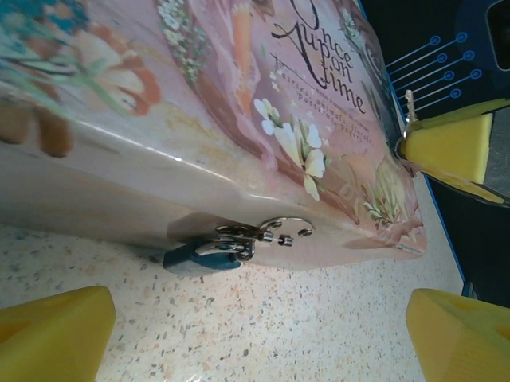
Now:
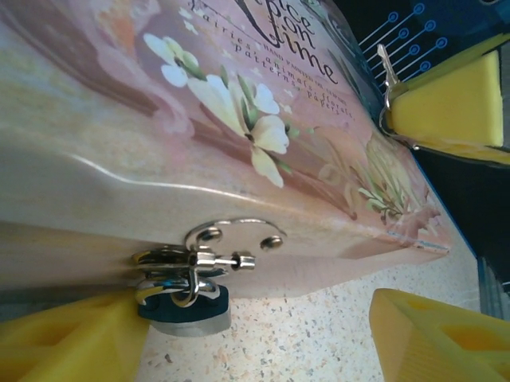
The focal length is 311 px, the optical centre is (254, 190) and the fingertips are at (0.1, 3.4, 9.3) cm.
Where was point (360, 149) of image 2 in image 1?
[372, 170]
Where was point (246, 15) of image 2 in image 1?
[307, 64]
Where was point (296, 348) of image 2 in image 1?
[289, 302]
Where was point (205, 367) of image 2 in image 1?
[224, 293]
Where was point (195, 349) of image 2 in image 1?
[220, 279]
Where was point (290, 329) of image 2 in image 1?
[288, 287]
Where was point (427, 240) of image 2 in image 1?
[406, 244]
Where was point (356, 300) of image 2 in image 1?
[344, 282]
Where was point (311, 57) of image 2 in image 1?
[347, 92]
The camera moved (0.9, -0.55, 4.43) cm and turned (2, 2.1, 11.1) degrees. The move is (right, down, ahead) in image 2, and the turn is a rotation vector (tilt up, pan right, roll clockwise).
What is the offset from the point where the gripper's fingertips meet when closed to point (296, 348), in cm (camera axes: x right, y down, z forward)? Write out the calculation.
Same point in image 1: (289, 302)
Lens distortion: small
Without the rotation = (289, 302) rotated by (-2, -2.1, -11.1) degrees = (300, 306)
Disparity in y = 306 - 348 = -42 px
Pixels from centre = 306 - 190 = 116 px
Depth = (focal length · move down - pixels from centre · move ahead) / disparity = (311 · (-0.55) - 116 · 4.43) / (-42) = (-171.05 - 513.88) / (-42) = -684.93 / (-42) = 16.3 cm
Right of the camera = (x - centre x) · depth / focal length = (296 - 254) · 16.3 / 311 = 2.2 cm
Down from the camera = (y - centre y) · depth / focal length = (348 - 190) · 16.3 / 311 = 8.3 cm
Offset = (right, down, depth) - fingertips = (2.2, 8.3, 16.3) - (0.1, 3.4, 9.3) = (2.1, 4.9, 7.0) cm
If I closed now, would that point be between the fingertips? no
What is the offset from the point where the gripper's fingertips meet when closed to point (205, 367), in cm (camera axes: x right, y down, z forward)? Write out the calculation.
Same point in image 1: (224, 293)
Lens distortion: small
Without the rotation = (224, 293) rotated by (-2, -2.1, -11.1) degrees = (234, 311)
Disparity in y = 311 - 367 = -56 px
Pixels from centre = 311 - 190 = 121 px
Depth = (focal length · move down - pixels from centre · move ahead) / disparity = (311 · (-0.55) - 121 · 4.43) / (-56) = (-171.05 - 536.03) / (-56) = -707.08 / (-56) = 12.6 cm
Right of the camera = (x - centre x) · depth / focal length = (205 - 254) · 12.6 / 311 = -2.0 cm
Down from the camera = (y - centre y) · depth / focal length = (367 - 190) · 12.6 / 311 = 7.2 cm
Offset = (right, down, depth) - fingertips = (-2.0, 7.2, 12.6) - (0.1, 3.4, 9.3) = (-2.1, 3.8, 3.3) cm
If I closed now, would that point be between the fingertips? no
